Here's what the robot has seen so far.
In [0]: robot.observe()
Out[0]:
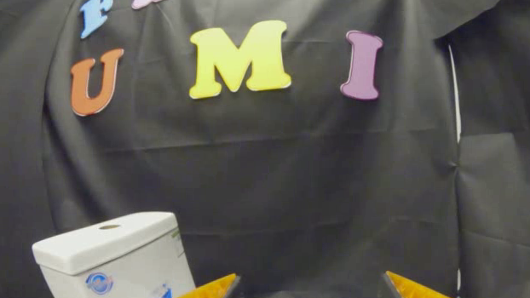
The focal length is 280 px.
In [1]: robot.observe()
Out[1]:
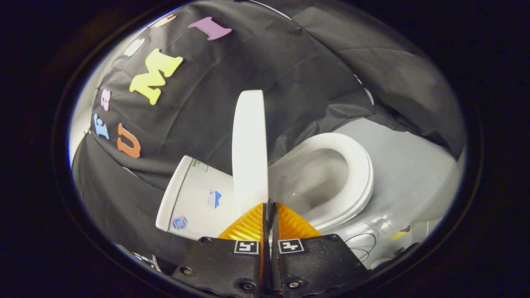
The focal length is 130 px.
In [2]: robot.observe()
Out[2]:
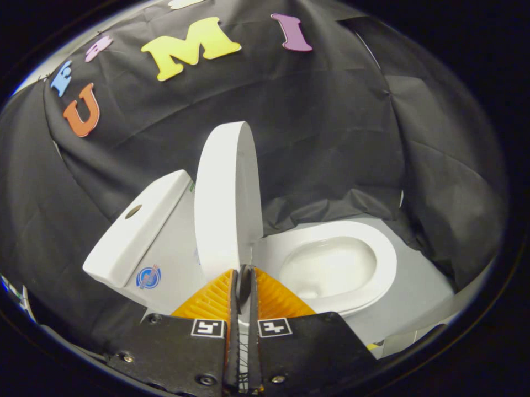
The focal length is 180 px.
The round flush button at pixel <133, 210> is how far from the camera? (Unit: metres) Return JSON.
{"answer_m": 0.308}
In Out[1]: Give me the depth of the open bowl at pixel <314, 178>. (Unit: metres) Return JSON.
{"answer_m": 0.472}
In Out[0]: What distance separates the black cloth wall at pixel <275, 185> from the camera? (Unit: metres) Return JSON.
{"answer_m": 1.067}
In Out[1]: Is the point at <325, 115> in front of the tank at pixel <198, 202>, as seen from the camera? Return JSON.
{"answer": false}
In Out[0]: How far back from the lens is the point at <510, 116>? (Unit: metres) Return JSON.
{"answer_m": 0.564}
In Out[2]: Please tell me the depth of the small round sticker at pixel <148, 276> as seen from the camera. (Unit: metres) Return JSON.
{"answer_m": 0.213}
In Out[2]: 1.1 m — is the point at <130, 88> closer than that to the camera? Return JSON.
{"answer": true}
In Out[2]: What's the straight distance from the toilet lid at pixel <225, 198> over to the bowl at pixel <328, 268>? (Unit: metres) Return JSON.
{"answer_m": 0.522}
